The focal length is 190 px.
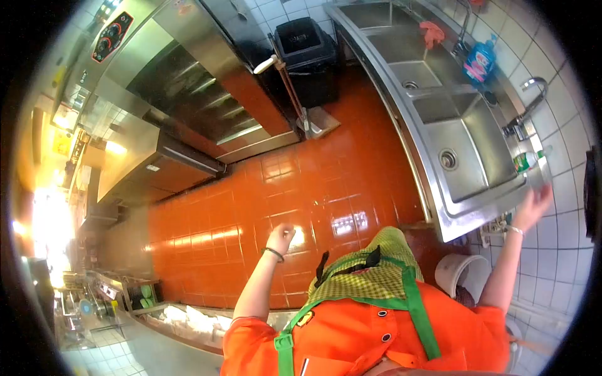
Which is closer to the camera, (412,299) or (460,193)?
(412,299)

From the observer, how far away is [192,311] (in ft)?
3.971

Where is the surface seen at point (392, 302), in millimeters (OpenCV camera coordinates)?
(115, 145, 210)

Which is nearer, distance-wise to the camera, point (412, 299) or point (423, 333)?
point (423, 333)

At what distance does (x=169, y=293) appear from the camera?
4.731ft

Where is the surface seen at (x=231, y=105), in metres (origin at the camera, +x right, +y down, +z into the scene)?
(-0.410, -0.487, 0.908)

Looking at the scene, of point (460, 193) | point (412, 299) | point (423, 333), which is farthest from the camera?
point (460, 193)

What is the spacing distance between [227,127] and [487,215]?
134.4cm

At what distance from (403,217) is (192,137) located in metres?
1.478

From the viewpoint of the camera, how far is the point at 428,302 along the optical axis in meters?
0.183

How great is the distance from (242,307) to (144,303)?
202.8 centimetres

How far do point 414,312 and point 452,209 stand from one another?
444 millimetres

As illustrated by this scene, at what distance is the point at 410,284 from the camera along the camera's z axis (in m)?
0.229

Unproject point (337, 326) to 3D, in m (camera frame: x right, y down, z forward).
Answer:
(0.038, 0.163, 0.193)

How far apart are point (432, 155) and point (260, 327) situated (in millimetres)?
662

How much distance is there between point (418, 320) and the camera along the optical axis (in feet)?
0.550

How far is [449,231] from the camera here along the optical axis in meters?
0.458

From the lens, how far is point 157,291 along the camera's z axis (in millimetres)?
1397

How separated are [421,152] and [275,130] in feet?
3.228

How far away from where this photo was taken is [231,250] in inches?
57.54

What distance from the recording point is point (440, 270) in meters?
0.970

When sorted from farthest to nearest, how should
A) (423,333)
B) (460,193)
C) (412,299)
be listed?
(460,193), (412,299), (423,333)
